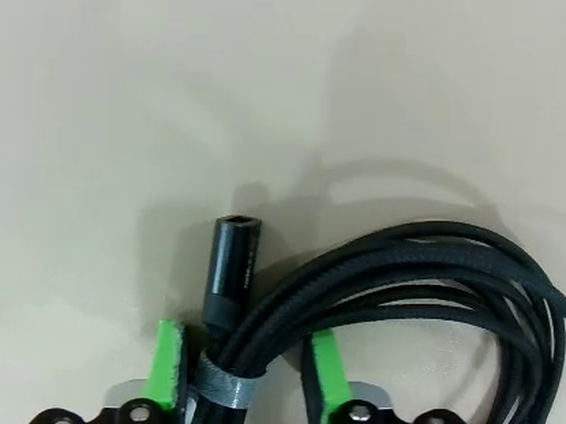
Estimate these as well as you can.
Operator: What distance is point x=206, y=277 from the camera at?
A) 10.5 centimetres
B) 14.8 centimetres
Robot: B
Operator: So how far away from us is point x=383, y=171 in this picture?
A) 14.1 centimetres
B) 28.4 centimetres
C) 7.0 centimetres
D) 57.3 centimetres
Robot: A
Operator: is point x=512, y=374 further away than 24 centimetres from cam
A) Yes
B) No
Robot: B
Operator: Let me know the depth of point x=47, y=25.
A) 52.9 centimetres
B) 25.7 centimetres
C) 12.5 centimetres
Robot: C
